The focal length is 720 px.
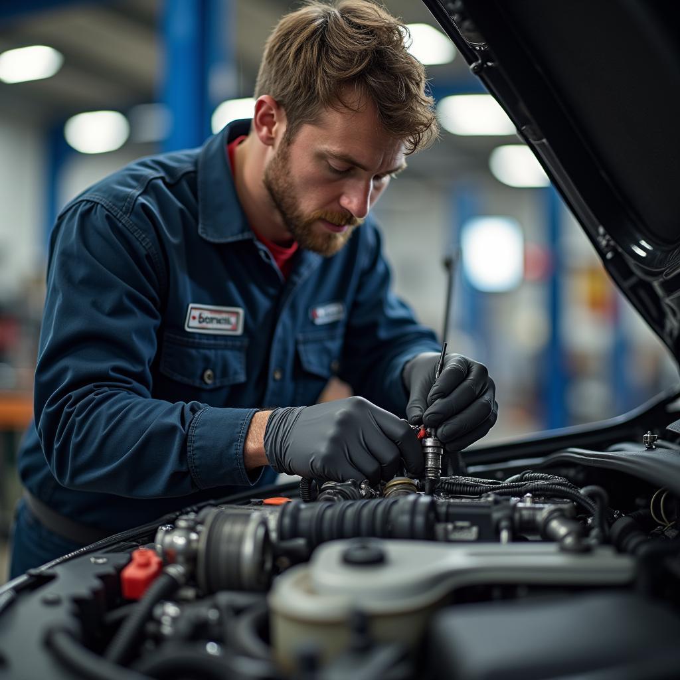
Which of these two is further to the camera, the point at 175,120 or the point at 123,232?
the point at 175,120

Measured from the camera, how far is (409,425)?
1.12m

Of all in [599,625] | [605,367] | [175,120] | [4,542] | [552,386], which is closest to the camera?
[599,625]

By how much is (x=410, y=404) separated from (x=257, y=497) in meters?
0.33

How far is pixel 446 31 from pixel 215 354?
2.36ft

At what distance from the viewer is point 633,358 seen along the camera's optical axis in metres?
11.3

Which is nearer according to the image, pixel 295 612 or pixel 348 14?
pixel 295 612

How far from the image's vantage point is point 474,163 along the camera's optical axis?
1064cm

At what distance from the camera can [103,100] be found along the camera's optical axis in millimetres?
7762

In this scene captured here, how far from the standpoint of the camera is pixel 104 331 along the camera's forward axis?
1.18 metres

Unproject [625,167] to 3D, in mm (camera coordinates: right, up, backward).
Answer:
(439, 266, -1111)

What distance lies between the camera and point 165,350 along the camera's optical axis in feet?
4.49

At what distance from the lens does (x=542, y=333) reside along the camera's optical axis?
453 inches

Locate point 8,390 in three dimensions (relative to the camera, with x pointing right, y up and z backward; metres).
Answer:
(-1.91, -0.29, -4.18)

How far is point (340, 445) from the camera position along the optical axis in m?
1.03

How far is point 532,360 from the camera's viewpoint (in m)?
12.0

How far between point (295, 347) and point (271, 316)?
0.09m

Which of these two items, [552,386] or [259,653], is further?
[552,386]

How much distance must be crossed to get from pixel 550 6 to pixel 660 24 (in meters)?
0.18

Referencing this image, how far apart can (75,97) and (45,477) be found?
24.0ft

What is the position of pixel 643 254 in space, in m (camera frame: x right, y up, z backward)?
(0.50, 0.14, -1.19)

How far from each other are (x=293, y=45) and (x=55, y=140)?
8.11 metres

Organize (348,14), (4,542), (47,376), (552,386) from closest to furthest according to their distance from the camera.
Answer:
(47,376) < (348,14) < (4,542) < (552,386)
